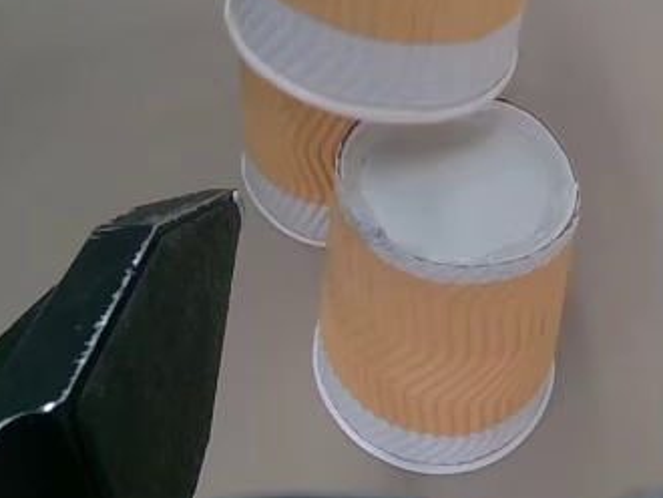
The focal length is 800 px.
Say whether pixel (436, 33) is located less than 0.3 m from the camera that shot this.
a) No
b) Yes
b)
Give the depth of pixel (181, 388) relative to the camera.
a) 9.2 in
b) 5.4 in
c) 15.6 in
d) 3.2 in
d)
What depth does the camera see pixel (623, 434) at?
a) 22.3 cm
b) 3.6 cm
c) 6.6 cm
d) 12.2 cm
a)
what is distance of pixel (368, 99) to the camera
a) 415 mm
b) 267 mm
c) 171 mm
c)
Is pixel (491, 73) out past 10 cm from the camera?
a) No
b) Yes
b)
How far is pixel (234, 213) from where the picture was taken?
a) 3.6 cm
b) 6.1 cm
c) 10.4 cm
c)
